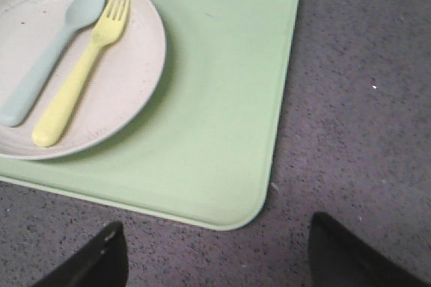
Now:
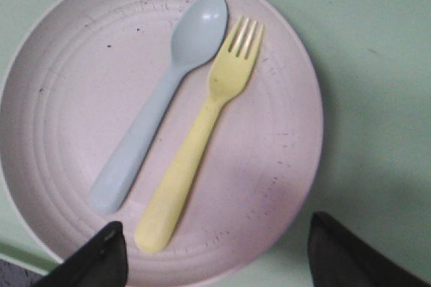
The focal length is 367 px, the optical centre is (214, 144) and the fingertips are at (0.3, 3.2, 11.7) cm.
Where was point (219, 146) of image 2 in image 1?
[100, 77]
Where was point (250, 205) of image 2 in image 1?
[122, 110]
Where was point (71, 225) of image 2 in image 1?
out of view
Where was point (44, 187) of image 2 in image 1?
out of view
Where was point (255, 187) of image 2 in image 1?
[126, 99]
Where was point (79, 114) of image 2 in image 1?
out of view
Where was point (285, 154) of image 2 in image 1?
[148, 75]
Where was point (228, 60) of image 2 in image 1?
[106, 22]
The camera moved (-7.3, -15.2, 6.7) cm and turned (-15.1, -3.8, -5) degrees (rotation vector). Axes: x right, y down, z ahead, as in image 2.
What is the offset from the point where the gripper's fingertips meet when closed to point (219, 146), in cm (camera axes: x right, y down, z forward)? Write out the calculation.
Match in image 1: (100, 77)
Lens distortion: small
Without the rotation = (100, 77) rotated by (15.1, 3.8, 5) degrees = (128, -38)
Disparity in y = -38 − 146 = -184 px
Pixels from centre = -38 − 144 = -182 px
Depth = (focal length × move down − pixels from centre × move ahead) ÷ disparity = (367 × (-15.2) − (-182) × 6.7) ÷ (-184) = (-5578.4 − (-1219.4)) ÷ (-184) = -4359 ÷ (-184) = 23.7 cm
Right of the camera = (x − centre x) × depth ÷ focal length = (219 − 214) × 23.7 ÷ 367 = 0.3 cm
Down from the camera = (y − centre y) × depth ÷ focal length = (146 − 144) × 23.7 ÷ 367 = 0.1 cm
From the fingertips = (right, down, depth) − fingertips = (0.3, 0.1, 23.7) − (0.3, 3.2, 11.7) = (0.0, -3.1, 12.0) cm
Between the fingers? no
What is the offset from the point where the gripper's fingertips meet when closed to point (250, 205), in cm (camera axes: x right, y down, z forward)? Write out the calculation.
Match in image 1: (122, 110)
Lens distortion: small
Without the rotation = (122, 110) rotated by (15.1, 3.8, 5) degrees = (150, 1)
Disparity in y = 1 − 205 = -204 px
Pixels from centre = 1 − 144 = -143 px
Depth = (focal length × move down − pixels from centre × move ahead) ÷ disparity = (367 × (-15.2) − (-143) × 6.7) ÷ (-204) = (-5578.4 − (-958.1)) ÷ (-204) = -4620.3 ÷ (-204) = 22.6 cm
Right of the camera = (x − centre x) × depth ÷ focal length = (250 − 214) × 22.6 ÷ 367 = 2.2 cm
Down from the camera = (y − centre y) × depth ÷ focal length = (205 − 144) × 22.6 ÷ 367 = 3.8 cm
From the fingertips = (right, down, depth) − fingertips = (2.2, 3.8, 22.6) − (0.3, 3.2, 11.7) = (1.9, 0.6, 10.9) cm
Between the fingers? no
